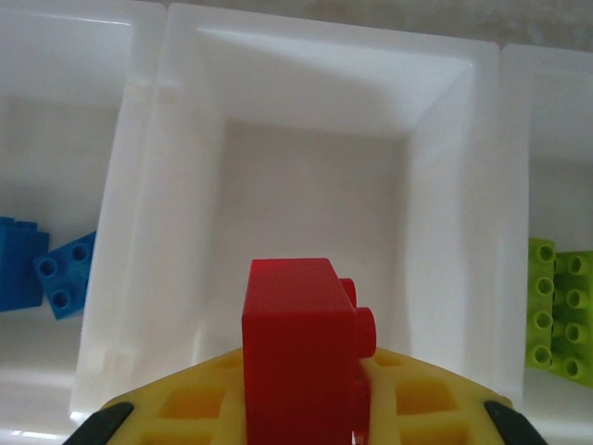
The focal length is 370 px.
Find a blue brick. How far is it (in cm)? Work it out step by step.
Position in the image: (23, 243)
Edge pixels: (24, 222), (24, 307)
Apparent span = 307 − 222 = 85 px
Physical span ≈ 4.2 cm
Depth = focal length × physical span / apparent span = 370 × 4.2 / 85 = 18.3 cm
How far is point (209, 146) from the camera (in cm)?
18.3
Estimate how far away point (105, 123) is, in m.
0.200
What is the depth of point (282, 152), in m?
0.202
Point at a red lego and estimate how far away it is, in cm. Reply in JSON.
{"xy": [308, 334], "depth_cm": 5.9}
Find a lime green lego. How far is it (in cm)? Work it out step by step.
Position in the image: (542, 249)
Edge pixels: (538, 367), (542, 239)
Apparent span = √((542 − 538)² + (367 − 239)²) = 128 px
Physical span ≈ 6.1 cm
Depth = focal length × physical span / apparent span = 370 × 6.1 / 128 = 17.6 cm
